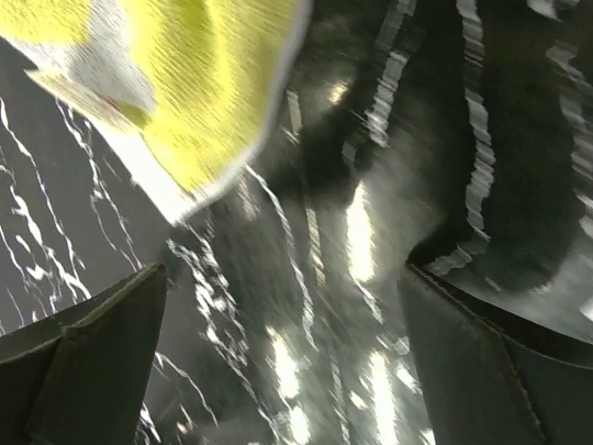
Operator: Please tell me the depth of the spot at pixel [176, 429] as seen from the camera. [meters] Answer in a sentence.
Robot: Along the camera's viewing axis, the spot at pixel [176, 429] is 0.275 meters out.
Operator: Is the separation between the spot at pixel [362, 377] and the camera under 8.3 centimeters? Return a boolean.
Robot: False
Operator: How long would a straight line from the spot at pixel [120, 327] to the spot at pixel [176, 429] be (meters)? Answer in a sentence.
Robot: The straight-line distance between the spot at pixel [120, 327] and the spot at pixel [176, 429] is 0.201 meters.
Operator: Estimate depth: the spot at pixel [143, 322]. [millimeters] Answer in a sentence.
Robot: From the viewpoint of this photo, the spot at pixel [143, 322] is 125 millimeters away.
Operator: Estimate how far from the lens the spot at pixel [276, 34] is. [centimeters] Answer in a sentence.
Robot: Measured from the camera, the spot at pixel [276, 34] is 12.5 centimeters away.
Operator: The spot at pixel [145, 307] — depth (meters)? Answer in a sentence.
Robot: Seen from the camera, the spot at pixel [145, 307] lies at a depth of 0.126 meters.
